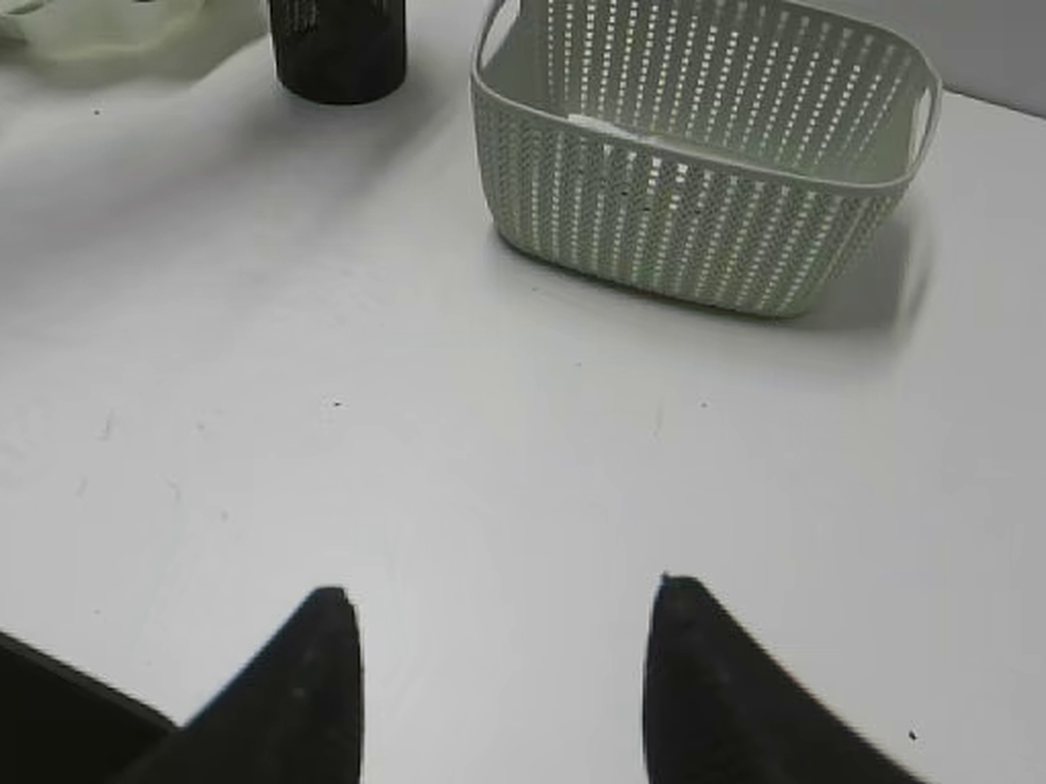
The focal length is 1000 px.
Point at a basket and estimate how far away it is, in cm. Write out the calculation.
Location: (721, 187)
Endpoints: (477, 159), (924, 159)
Span in pixels = 924 - 477 = 447 px
Actual span: about 19.7 cm
Distance from the camera = focal length * actual span / span in pixels = 1000 * 19.7 / 447 = 44.1 cm
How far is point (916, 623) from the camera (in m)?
0.39
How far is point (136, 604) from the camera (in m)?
0.38
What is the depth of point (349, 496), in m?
0.41
